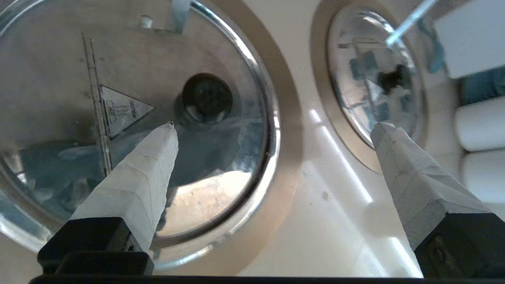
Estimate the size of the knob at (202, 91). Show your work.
Physical size ~ 4.9 cm
Endpoints: (191, 76), (222, 119)
Apparent size = sqrt((222 - 191)**2 + (119 - 76)**2) = 53 px
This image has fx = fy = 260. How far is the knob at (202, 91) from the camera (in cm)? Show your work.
Depth = focal length * physical size / apparent size = 260 * 4.9 / 53 = 24.0 cm
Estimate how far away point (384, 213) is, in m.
0.364
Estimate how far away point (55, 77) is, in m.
0.180
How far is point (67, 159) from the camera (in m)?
0.176
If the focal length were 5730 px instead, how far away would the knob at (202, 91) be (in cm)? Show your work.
Depth = focal length * physical size / apparent size = 5730 * 4.9 / 53 = 529.8 cm
